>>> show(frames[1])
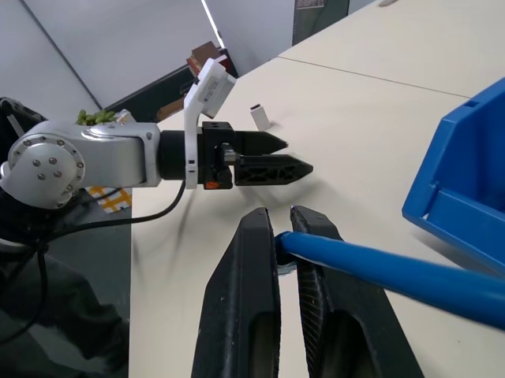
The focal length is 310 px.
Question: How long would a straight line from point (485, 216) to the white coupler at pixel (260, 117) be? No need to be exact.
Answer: 32 cm.

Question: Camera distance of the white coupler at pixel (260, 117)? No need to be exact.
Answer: 43 cm.

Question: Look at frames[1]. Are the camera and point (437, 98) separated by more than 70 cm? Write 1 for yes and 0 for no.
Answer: 0

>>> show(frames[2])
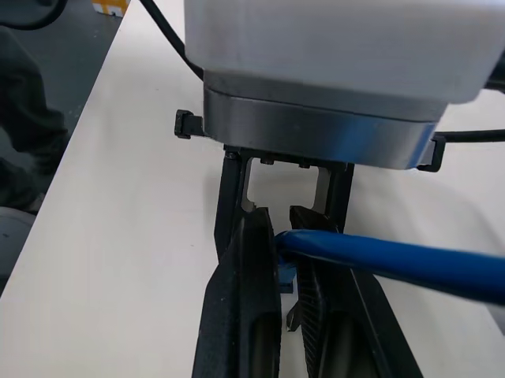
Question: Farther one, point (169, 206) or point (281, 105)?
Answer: Point (169, 206).

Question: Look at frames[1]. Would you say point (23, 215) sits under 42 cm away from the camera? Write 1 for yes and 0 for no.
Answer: 1

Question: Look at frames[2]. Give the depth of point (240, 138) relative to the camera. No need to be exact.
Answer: 7 cm.

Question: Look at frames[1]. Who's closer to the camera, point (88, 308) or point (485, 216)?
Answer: Point (485, 216).

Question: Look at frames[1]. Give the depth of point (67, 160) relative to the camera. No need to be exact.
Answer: 24 cm.

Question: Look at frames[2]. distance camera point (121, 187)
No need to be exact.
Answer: 18 cm.

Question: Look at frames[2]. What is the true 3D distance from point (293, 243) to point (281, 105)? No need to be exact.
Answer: 3 cm.

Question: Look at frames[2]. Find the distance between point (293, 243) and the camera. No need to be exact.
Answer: 7 cm.

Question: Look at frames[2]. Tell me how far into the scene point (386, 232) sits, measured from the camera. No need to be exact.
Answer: 18 cm.

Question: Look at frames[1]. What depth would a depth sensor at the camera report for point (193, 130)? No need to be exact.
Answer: 26 cm.

